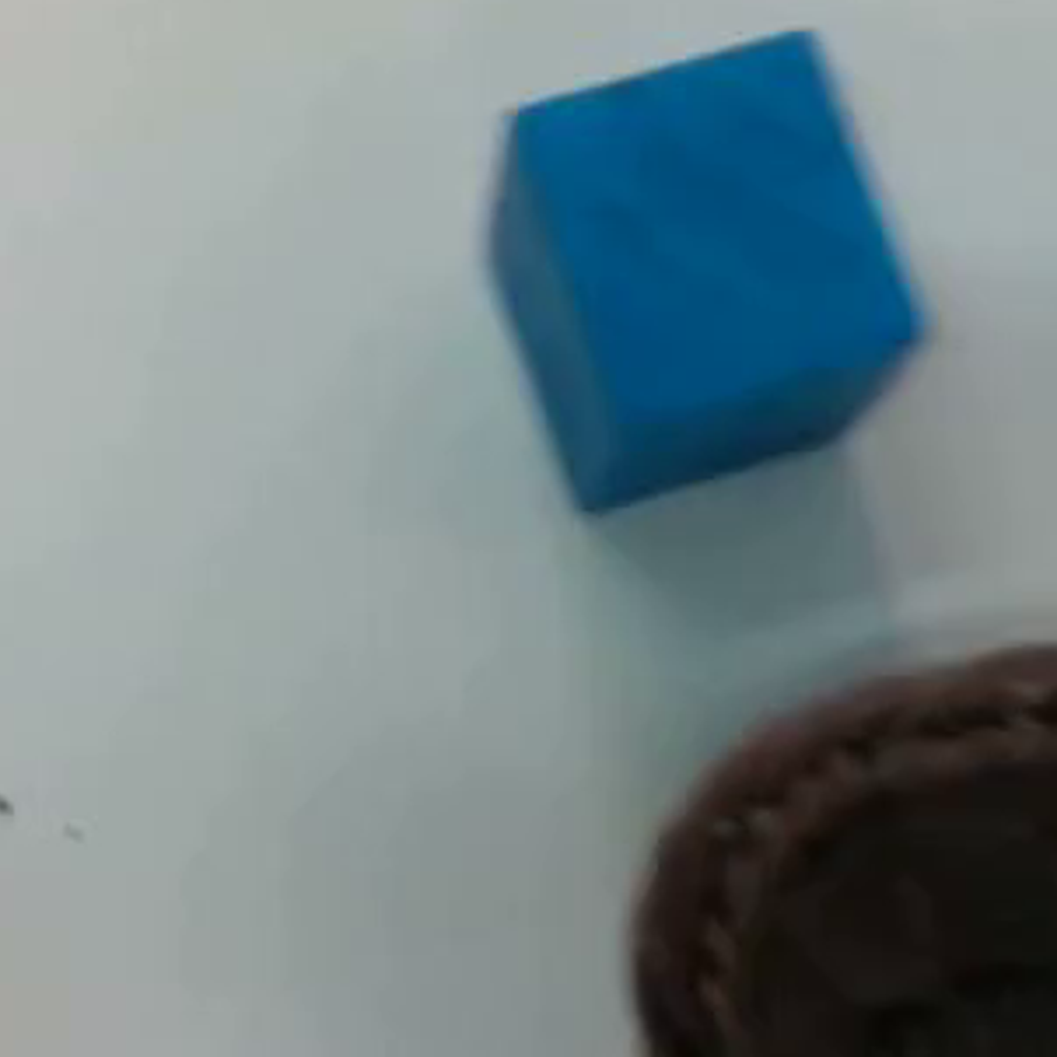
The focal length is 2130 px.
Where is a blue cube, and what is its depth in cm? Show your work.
Location: (705, 264)
Edges: (637, 76), (760, 463)
Apparent size = √((760 - 637)² + (463 - 76)²) = 406 px
Actual size ≈ 6.3 cm
Distance = focal length × actual size / apparent size = 2130 × 6.3 / 406 = 33.1 cm
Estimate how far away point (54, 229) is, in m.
0.344
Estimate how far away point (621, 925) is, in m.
0.337
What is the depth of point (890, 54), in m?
0.370
